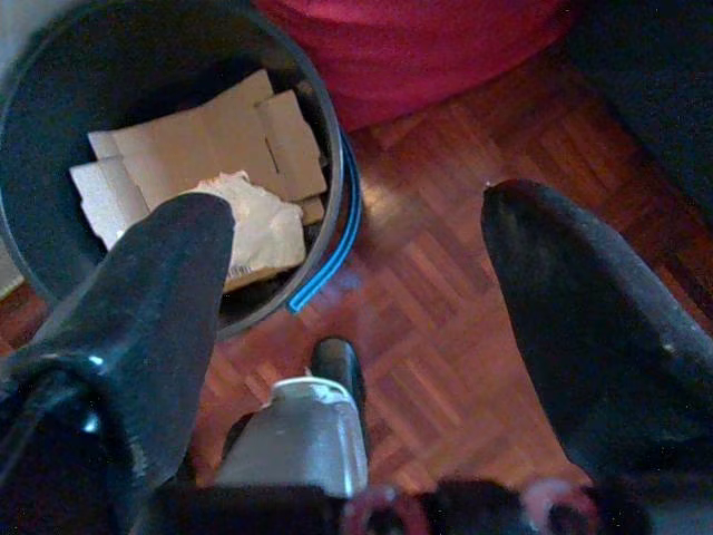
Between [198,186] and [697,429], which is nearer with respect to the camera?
[697,429]

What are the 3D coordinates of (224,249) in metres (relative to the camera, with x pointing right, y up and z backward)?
(-0.026, 0.003, -0.092)

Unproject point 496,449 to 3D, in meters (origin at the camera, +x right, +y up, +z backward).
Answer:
(0.202, -0.261, -0.634)

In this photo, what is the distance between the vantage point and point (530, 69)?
623 millimetres

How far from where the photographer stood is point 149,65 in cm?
43.6

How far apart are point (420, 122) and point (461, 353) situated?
331mm

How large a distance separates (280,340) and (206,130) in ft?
0.993

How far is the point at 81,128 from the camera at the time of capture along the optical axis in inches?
17.73

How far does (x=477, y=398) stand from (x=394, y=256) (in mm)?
231

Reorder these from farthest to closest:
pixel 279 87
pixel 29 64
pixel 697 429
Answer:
pixel 279 87, pixel 29 64, pixel 697 429

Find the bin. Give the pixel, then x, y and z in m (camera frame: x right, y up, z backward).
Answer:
(167,167), at (-0.209, 0.109, -0.509)

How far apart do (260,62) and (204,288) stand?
409 millimetres

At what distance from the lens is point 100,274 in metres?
0.064

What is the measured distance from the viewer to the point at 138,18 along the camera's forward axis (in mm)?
389

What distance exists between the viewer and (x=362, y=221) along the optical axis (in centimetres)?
63.8

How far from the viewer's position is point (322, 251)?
0.391 metres

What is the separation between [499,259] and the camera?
94mm
